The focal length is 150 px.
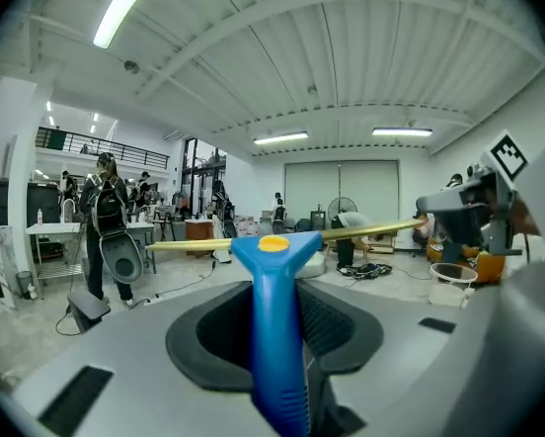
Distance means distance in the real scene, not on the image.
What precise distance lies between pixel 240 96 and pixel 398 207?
4733 millimetres

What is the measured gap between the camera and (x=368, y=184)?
3.849 meters

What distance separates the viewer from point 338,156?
4.014 metres

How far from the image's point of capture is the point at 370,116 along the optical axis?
1.980 meters

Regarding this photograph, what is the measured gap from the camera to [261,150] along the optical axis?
4437 mm

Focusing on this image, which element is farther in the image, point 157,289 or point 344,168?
point 344,168

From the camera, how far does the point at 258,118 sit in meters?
2.591

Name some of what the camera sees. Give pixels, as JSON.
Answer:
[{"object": "blade", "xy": [372, 227]}, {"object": "blue handle", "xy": [276, 359]}]

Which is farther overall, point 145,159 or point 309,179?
point 145,159

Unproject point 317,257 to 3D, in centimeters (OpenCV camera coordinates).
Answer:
(80.1, 70.3, 256.6)

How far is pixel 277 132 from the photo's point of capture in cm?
321.9

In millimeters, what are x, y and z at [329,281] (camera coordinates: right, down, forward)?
(854, 956, 2088)

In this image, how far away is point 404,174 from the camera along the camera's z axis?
10.869 ft

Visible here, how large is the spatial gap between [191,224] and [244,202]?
2.586 metres

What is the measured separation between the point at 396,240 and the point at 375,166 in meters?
2.217

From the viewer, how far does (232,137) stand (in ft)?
11.433

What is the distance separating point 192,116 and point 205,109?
41.0cm

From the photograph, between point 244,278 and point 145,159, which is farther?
point 145,159
